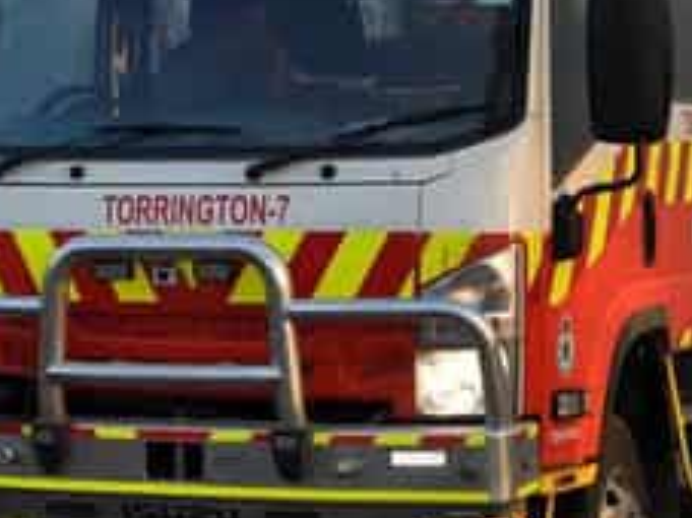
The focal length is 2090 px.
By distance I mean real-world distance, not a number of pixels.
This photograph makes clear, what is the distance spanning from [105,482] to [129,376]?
1.12 ft

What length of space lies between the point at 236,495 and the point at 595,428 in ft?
3.98

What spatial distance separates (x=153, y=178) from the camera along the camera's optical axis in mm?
6471

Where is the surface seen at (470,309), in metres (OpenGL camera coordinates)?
(0.37, -0.15, -6.14)

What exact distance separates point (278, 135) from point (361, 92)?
287mm

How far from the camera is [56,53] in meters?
6.89

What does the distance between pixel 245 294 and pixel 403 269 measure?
0.49 m

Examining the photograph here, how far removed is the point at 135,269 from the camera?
21.2 feet

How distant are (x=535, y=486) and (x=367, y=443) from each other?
1.78 feet

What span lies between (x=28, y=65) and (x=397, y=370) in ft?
5.56

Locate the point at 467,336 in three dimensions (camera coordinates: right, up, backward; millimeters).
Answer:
(357, -227, -6140)

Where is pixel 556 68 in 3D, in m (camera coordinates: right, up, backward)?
(0.66, 0.60, -6.53)

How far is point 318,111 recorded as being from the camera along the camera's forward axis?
21.2ft

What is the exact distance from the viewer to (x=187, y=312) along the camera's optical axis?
641 cm

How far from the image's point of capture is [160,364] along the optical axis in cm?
642

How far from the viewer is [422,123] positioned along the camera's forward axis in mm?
6357

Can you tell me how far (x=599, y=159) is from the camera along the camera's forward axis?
6772mm

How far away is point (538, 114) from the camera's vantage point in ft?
20.9
